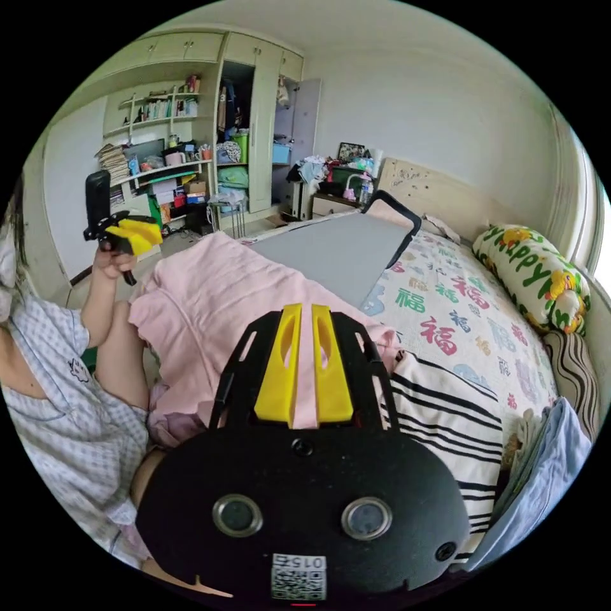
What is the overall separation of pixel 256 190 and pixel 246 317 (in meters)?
2.495

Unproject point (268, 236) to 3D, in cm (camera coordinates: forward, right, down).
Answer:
(68.3, -15.5, -28.7)

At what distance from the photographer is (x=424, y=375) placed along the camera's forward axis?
274 millimetres

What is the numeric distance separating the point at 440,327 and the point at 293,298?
40.8 cm

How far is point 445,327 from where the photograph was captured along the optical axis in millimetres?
413

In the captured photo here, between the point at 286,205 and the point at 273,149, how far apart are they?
93.9 cm

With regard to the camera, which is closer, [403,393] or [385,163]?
[403,393]

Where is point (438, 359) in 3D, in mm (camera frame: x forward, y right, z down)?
(333, 305, 121)

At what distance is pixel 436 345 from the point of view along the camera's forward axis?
363 mm

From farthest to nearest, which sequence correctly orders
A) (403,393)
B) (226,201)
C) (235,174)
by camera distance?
(235,174) > (226,201) > (403,393)

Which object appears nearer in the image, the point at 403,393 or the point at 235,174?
the point at 403,393

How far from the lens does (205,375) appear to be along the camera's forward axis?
232 millimetres

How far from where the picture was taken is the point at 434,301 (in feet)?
1.631

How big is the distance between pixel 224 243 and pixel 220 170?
2.067m

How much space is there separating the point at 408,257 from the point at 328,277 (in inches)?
21.36

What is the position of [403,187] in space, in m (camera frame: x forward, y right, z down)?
(1.573, 1.097, -1.352)

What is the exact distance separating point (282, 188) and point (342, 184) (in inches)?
51.39

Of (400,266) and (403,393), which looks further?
(400,266)

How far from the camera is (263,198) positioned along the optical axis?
88.95 inches

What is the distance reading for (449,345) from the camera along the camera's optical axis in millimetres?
363

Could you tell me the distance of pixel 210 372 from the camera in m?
0.235

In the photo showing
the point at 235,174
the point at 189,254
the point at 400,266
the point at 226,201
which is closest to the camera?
the point at 189,254

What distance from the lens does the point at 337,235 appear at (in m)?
0.807
